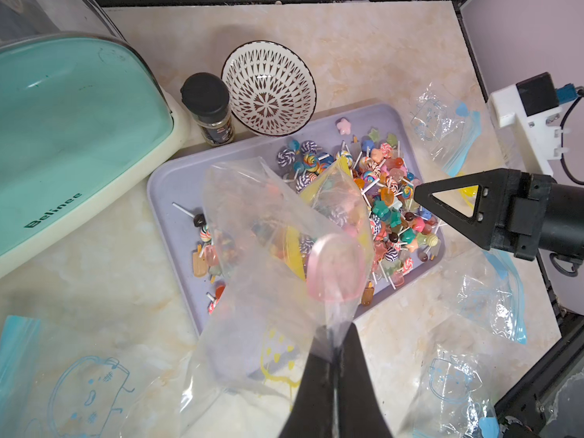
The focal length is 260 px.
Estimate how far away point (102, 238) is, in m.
0.286
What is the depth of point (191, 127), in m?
0.334
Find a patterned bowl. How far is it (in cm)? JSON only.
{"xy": [266, 76], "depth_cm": 35.7}
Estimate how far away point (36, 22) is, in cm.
13.6
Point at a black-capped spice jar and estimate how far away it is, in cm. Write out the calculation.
Position in the image: (204, 91)
Edges: (195, 118), (229, 97)
Apparent size = sqrt((229 - 195)^2 + (118 - 97)^2) = 40 px
Physical size: about 3.6 cm
Depth = focal length * physical size / apparent size = 260 * 3.6 / 40 = 23.4 cm
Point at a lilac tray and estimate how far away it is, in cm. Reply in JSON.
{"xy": [175, 180], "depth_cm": 31.8}
